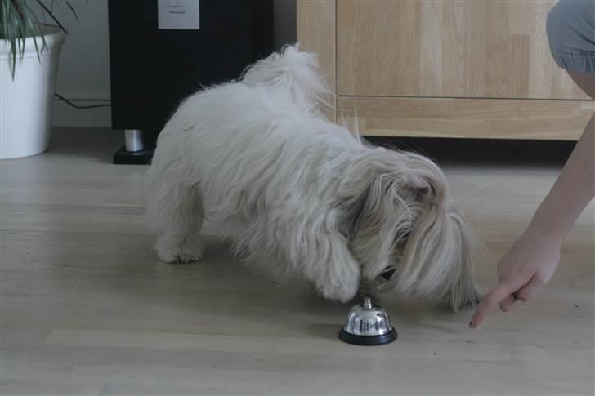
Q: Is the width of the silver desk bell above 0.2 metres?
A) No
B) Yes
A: A
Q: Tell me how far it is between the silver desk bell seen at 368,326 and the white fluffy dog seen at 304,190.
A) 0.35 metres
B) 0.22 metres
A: B
